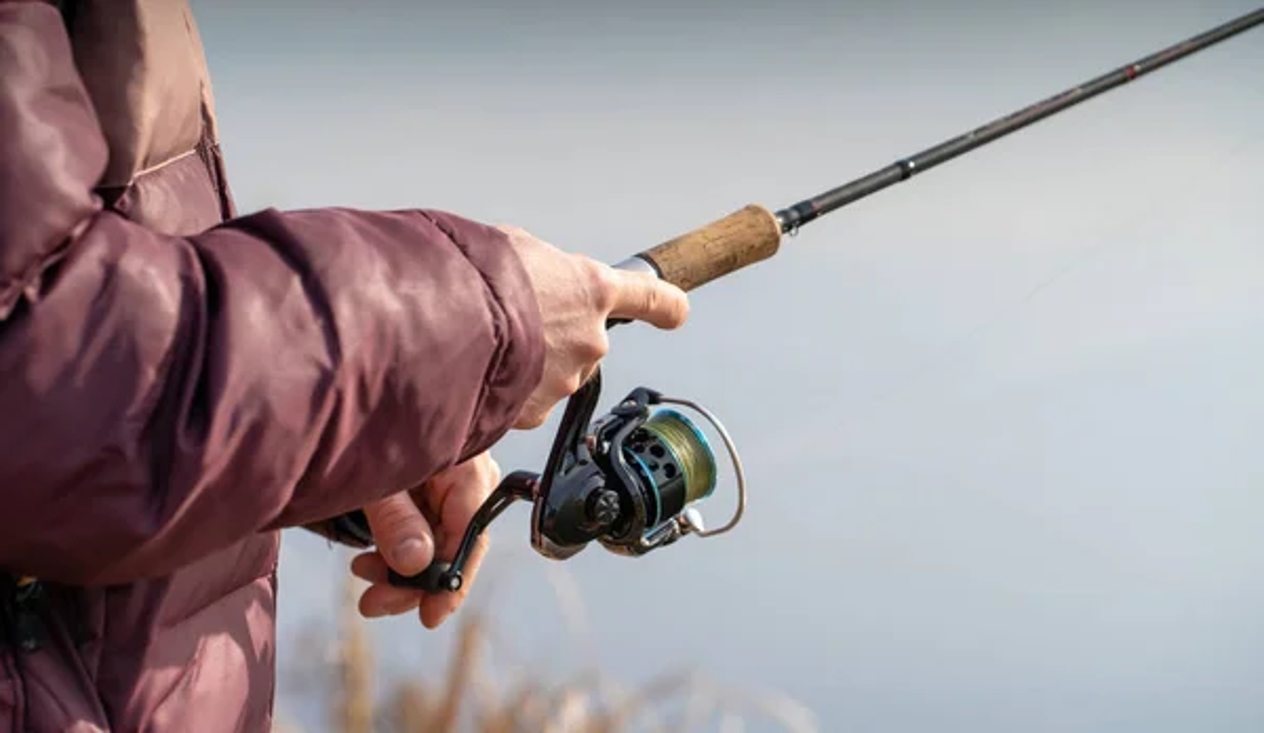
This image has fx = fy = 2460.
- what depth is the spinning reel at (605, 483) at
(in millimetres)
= 1134
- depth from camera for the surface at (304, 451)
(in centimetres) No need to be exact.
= 89
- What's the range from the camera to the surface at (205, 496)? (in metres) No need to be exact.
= 0.87
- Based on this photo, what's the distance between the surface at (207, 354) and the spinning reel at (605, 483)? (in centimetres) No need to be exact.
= 31
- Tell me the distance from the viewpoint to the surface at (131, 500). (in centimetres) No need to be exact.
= 86
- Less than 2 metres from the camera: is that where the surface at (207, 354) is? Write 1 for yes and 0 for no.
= 1
